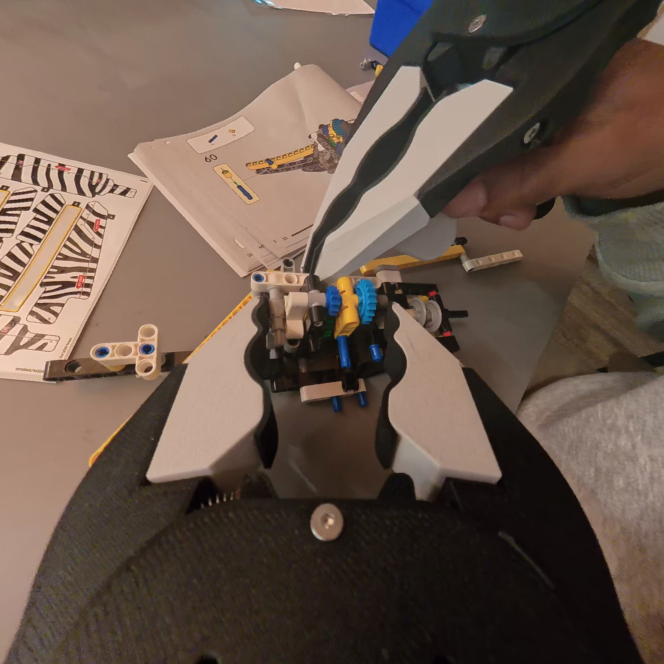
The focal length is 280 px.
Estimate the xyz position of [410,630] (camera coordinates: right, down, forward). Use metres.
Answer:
(0.011, 0.042, 0.039)

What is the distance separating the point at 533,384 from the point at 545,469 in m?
0.223

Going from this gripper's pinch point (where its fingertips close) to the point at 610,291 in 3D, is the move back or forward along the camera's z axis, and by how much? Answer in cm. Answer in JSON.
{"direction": "forward", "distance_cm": 138.8}

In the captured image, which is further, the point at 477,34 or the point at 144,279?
the point at 144,279

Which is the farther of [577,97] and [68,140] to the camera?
[68,140]

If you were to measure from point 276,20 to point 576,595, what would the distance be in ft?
1.689

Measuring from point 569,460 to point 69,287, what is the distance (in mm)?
311

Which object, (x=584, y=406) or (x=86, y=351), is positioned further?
(x=584, y=406)

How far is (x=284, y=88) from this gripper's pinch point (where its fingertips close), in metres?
0.214

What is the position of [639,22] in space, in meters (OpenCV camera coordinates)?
(0.085, -0.086, 0.077)

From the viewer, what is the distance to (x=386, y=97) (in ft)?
0.412

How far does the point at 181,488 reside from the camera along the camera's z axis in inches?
2.32

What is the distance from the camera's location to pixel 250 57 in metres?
0.287

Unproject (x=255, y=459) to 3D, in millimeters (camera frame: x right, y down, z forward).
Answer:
(-19, 32, 69)

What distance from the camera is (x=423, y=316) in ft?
0.518

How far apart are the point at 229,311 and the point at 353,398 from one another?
0.093 m

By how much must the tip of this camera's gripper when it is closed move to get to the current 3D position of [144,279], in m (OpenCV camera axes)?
(-0.111, -0.016, 0.012)

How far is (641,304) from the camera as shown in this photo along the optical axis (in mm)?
222

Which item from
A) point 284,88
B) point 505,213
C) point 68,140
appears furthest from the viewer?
point 284,88

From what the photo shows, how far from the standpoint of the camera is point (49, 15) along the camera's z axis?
0.235 m

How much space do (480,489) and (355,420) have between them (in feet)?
0.351

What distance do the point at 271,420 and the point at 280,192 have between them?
0.194 meters

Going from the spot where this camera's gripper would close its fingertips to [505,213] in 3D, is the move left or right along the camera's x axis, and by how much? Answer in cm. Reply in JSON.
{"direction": "right", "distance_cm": 8.5}

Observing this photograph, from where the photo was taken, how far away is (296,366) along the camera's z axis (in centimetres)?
14.9

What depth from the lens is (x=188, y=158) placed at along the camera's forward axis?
0.209 metres

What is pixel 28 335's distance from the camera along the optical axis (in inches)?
5.41

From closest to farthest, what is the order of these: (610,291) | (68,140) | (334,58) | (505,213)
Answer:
(505,213) → (68,140) → (334,58) → (610,291)
